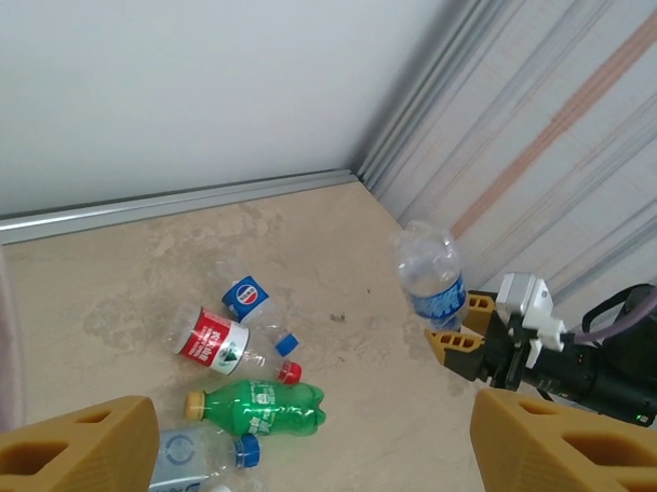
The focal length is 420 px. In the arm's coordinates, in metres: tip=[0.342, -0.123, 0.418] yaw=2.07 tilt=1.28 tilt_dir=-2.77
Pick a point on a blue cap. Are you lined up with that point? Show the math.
Blue cap: at (247, 458)
Spot straight below the gripper: below the image
Gap right in the image ≈ 0.089 m
Gap up in the image ≈ 0.124 m
Image right, in the arm's axes = (cos(yaw), sin(yaw)) = (cos(2.07), sin(2.07)) = (-0.479, 0.878)
Image up, in the arm's axes = (-sin(yaw), cos(yaw)) = (-0.878, -0.479)
Move = gap right * image right + gap up * image up = 0.089 * (-0.479, 0.878) + 0.124 * (-0.878, -0.479) = (-0.152, 0.019) m
New position = tip + move = (0.342, -0.123) + (-0.152, 0.019) = (0.190, -0.104) m
Distance to move = sqrt((-0.152)^2 + 0.019^2) = 0.153 m
Lined up (within 0.02 m)? 0.153 >= 0.02, so no
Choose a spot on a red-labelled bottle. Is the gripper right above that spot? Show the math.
Red-labelled bottle: at (204, 337)
Spot straight below the gripper: below the image
Gap right in the image ≈ 0.016 m
Gap up in the image ≈ 0.235 m
Image right, in the arm's axes = (cos(yaw), sin(yaw)) = (cos(2.07), sin(2.07)) = (-0.479, 0.878)
Image up, in the arm's axes = (-sin(yaw), cos(yaw)) = (-0.878, -0.479)
Move = gap right * image right + gap up * image up = 0.016 * (-0.479, 0.878) + 0.235 * (-0.878, -0.479) = (-0.214, -0.099) m
New position = tip + move = (0.342, -0.123) + (-0.214, -0.099) = (0.128, -0.222) m
Distance to move = sqrt((-0.214)^2 + (-0.099)^2) = 0.236 m
Lined up (within 0.02 m)? 0.236 >= 0.02, so no
